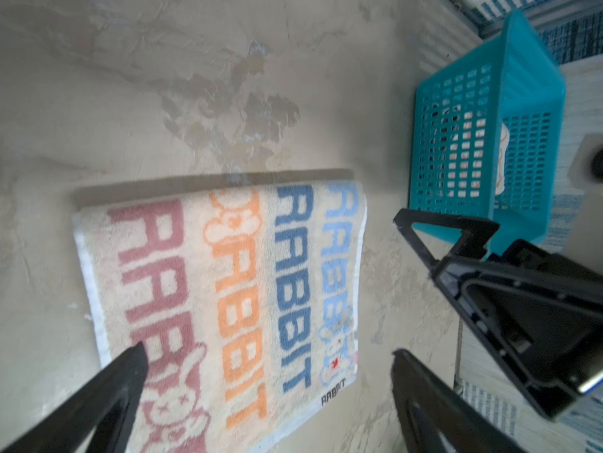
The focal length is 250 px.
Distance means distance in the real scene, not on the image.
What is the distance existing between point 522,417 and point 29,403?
0.80 meters

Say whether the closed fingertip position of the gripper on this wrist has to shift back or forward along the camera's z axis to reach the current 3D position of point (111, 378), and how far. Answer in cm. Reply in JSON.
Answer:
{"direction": "back", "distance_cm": 2.3}

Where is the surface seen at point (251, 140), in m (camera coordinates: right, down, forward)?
(-0.044, -0.069, 0.213)

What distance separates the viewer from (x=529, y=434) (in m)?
0.58

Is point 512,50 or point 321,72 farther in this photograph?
point 512,50

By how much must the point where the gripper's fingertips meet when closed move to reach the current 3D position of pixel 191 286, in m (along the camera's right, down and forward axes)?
(-0.074, -0.004, 0.096)

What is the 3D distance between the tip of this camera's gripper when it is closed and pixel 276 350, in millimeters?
174

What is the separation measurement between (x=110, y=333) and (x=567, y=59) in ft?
2.54

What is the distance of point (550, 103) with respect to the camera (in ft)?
1.68

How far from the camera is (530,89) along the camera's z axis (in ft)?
1.58

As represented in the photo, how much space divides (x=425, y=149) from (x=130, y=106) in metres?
0.35

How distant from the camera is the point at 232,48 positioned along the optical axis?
19.3cm

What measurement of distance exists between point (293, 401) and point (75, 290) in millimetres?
237

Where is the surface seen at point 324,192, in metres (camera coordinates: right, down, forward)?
(0.021, -0.033, 0.260)

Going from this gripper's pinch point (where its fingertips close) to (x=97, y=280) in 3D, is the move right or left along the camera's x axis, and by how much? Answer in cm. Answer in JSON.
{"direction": "left", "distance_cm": 11.9}

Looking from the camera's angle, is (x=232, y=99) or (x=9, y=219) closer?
(x=9, y=219)

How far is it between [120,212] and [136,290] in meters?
0.05

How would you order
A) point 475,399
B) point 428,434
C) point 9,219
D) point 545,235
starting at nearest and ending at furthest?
point 428,434 < point 9,219 < point 545,235 < point 475,399

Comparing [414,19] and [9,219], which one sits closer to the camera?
[9,219]

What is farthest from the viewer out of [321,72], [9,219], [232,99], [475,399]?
[475,399]

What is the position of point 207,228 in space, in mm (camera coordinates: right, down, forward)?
(-76, 2, 193)

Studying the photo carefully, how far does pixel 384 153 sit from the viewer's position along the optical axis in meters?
0.35

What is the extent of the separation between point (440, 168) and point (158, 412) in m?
0.39

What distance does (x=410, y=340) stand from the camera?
45.3 centimetres

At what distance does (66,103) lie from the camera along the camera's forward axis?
0.423 feet

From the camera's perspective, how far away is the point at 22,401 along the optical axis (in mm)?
130

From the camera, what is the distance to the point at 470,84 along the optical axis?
315mm
